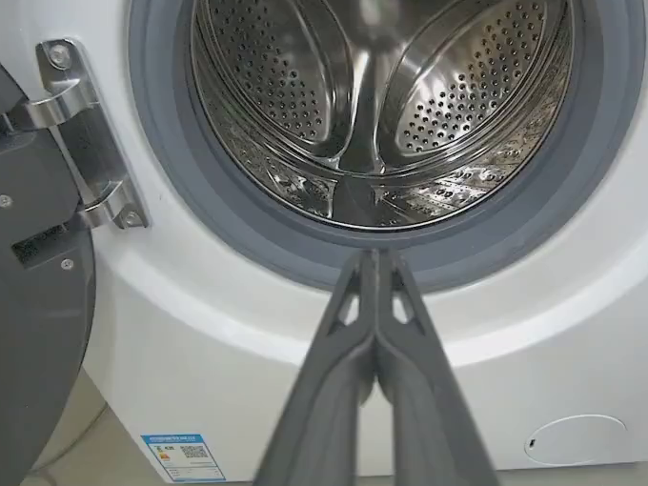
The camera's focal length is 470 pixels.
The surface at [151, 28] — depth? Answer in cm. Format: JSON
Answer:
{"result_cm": 30.0}
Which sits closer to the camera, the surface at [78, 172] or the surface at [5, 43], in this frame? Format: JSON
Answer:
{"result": "surface at [5, 43]"}
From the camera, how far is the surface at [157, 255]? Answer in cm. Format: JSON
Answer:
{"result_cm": 41.4}
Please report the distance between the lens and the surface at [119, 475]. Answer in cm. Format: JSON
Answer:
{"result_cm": 67.5}
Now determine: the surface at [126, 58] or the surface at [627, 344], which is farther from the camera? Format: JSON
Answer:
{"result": "surface at [627, 344]"}
